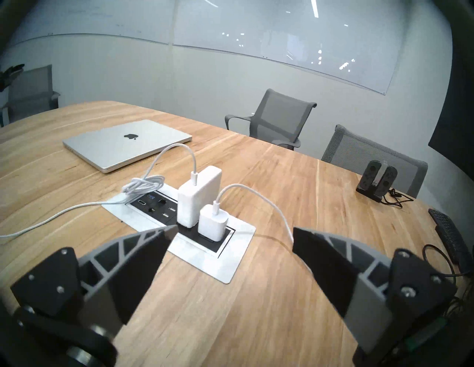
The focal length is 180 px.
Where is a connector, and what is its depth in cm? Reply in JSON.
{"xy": [211, 226], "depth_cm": 26.6}
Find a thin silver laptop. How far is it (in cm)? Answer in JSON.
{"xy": [111, 148], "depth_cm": 42.0}
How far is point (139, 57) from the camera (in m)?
2.12
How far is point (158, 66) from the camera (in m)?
2.49
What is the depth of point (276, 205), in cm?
39.5
